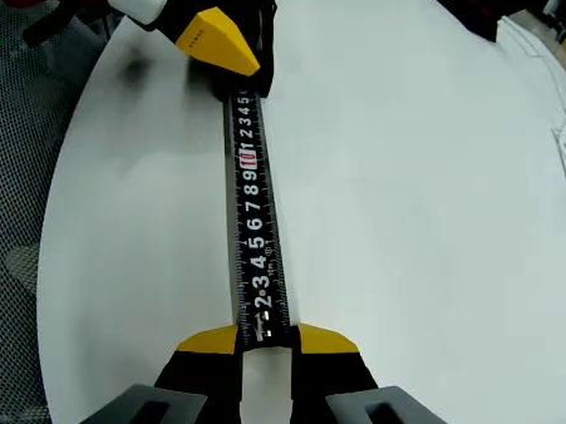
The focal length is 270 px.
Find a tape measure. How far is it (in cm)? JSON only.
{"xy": [262, 314], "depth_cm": 10.8}
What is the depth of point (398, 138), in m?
0.170
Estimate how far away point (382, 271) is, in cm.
13.6
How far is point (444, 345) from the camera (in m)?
0.115
